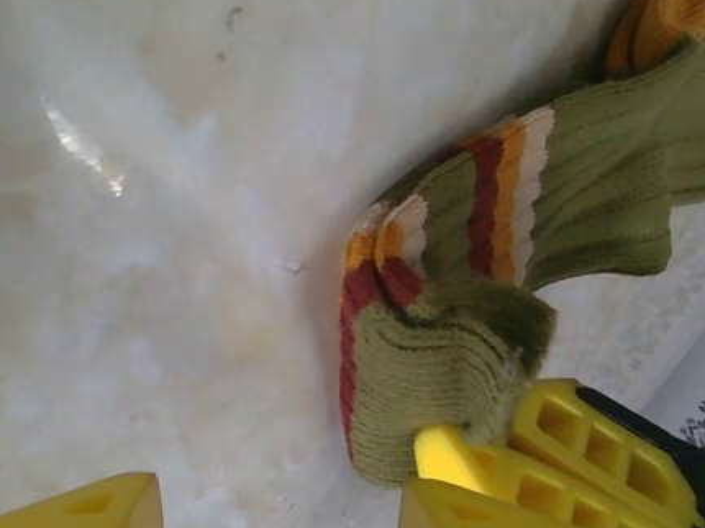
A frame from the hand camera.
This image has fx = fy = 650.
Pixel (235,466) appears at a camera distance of 6.5 in.
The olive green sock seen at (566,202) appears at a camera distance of 7.9 in.
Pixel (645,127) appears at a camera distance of 8.1 in.
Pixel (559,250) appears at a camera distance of 8.6 in.
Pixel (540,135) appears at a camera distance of 6.7 in.
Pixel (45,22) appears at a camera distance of 3.0 in.
